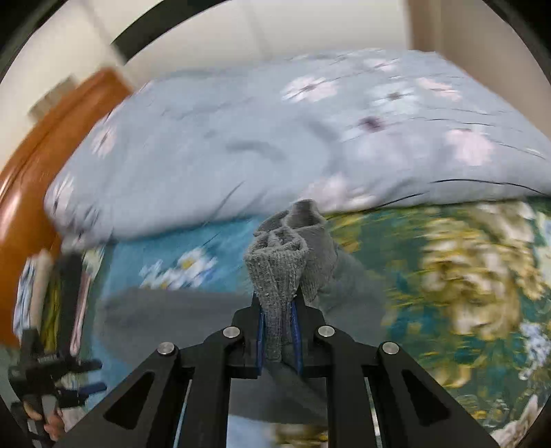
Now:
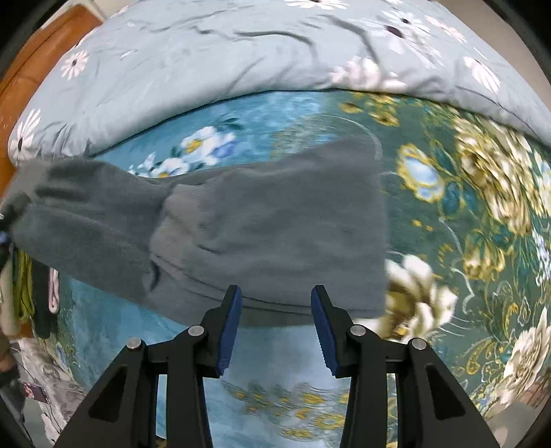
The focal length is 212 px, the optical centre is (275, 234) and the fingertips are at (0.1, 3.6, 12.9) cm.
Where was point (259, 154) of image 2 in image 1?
[229, 284]
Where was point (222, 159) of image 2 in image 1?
[204, 283]
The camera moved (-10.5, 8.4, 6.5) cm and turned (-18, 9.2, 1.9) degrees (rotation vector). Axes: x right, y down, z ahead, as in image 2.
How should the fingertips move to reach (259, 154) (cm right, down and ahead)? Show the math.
Match in image 1: (229, 284)
Lens distortion: too large to triangulate
Estimated depth ≈ 26.5 cm
Right of the camera ≈ -2.1 cm
Down from the camera ≈ -10.6 cm
Offset = (right, down, depth) − fingertips = (-2.1, -10.6, 26.5) − (0.1, 3.6, 12.9) = (-2.2, -14.2, 13.6) cm
Is that point where the fingertips would close? no
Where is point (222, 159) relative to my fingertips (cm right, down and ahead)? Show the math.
Match in image 1: (204, 283)
Lens distortion: too large to triangulate
Estimated depth ≈ 27.2 cm
Right of the camera ≈ -7.3 cm
Down from the camera ≈ -10.5 cm
Offset = (right, down, depth) − fingertips = (-7.3, -10.5, 27.2) − (0.1, 3.6, 12.9) = (-7.4, -14.1, 14.3) cm
Is that point where the fingertips would close? no
